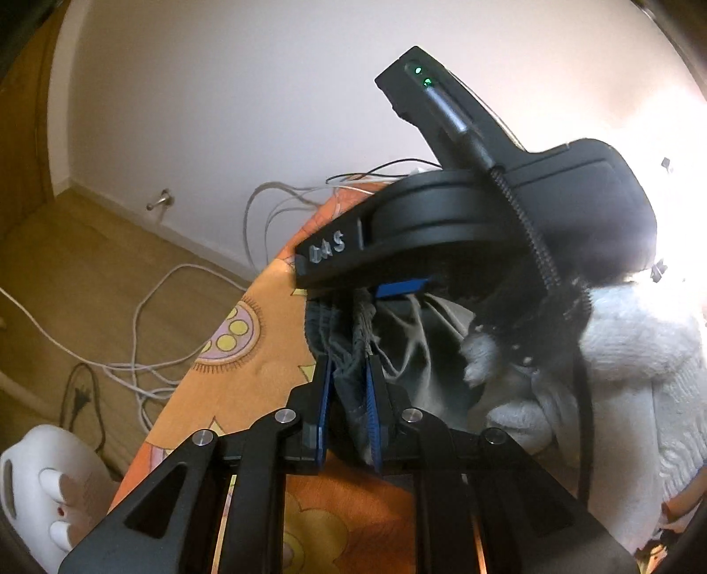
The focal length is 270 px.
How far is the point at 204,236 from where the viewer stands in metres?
0.600

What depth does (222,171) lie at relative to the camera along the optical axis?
477mm

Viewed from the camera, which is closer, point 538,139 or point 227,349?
point 227,349

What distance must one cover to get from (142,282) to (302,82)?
553 millimetres

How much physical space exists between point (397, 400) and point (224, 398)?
0.287 ft

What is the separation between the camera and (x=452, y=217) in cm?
6.9

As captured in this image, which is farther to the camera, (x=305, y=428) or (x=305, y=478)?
(x=305, y=478)

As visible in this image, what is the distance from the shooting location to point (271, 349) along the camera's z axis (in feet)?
0.494

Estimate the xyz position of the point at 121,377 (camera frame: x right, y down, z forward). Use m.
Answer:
(-0.428, 0.158, 0.361)

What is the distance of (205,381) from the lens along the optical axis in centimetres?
12.3

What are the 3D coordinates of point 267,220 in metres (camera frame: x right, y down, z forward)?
(-0.166, -0.151, 0.529)

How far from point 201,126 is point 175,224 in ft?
0.960

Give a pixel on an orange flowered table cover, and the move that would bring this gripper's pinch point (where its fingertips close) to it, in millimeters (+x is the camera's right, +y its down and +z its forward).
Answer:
(247,380), offset (-53, 11, 1)

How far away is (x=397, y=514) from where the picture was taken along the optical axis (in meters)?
0.098

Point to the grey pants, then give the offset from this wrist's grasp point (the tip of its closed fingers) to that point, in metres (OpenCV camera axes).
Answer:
(354, 352), offset (0.003, -0.011, -0.022)

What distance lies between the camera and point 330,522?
0.294 ft

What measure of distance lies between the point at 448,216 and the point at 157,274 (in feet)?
2.263

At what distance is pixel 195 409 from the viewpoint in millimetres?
110

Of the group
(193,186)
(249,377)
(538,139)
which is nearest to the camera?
(249,377)

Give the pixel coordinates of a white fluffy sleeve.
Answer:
(636, 352)
